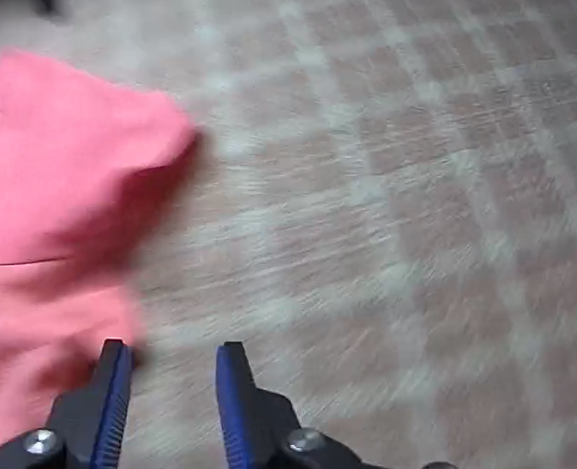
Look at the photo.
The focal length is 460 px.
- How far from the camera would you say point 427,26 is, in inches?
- About 12.3 in from the camera.
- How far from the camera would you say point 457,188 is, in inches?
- About 10.3 in from the camera.
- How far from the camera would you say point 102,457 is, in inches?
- About 2.8 in from the camera.
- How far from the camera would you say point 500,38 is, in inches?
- About 12.0 in from the camera.
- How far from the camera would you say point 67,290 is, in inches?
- About 8.3 in from the camera.
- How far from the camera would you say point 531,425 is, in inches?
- About 8.1 in from the camera.
